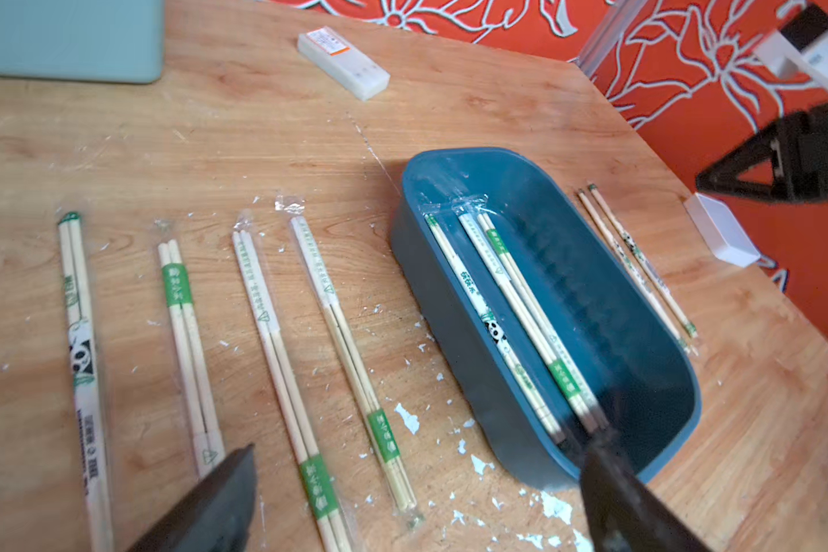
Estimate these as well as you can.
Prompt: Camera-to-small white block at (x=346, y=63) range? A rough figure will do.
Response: about 42 cm

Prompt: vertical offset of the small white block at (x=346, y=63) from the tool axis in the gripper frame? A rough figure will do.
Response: 7 cm up

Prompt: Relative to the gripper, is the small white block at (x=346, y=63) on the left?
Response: yes

